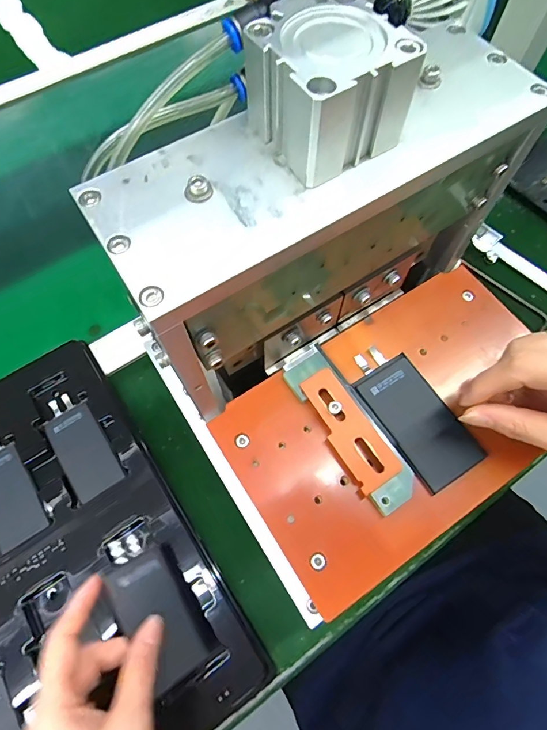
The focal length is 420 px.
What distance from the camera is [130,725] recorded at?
0.235 meters

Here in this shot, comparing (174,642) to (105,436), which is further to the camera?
(105,436)

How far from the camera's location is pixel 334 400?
27.3cm

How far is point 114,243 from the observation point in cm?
17.4

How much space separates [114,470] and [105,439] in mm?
30

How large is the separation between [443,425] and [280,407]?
10.7 centimetres

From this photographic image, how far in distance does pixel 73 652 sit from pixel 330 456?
19.5 cm

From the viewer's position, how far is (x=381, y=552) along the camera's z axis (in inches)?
10.02

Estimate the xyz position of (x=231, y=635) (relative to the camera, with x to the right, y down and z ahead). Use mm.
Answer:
(-31, 200, 318)

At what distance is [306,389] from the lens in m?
0.277

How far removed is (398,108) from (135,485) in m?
0.330

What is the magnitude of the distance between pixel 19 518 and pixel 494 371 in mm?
376

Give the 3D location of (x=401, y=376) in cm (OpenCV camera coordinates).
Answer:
(8.7, 0.8, 28.6)

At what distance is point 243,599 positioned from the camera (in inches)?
13.58

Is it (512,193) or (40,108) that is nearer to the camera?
(512,193)

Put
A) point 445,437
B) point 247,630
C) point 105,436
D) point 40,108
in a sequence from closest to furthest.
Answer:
1. point 445,437
2. point 247,630
3. point 105,436
4. point 40,108

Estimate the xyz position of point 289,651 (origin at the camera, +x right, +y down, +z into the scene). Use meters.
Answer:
(0.013, 0.220, 0.329)

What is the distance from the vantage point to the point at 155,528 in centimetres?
35.3

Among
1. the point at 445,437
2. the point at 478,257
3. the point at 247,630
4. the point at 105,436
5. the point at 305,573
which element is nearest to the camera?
the point at 305,573

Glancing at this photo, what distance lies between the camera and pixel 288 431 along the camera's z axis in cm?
28.1

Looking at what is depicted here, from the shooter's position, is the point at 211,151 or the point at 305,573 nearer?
the point at 211,151

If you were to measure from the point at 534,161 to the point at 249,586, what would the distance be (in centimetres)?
56.7

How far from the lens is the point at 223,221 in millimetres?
177
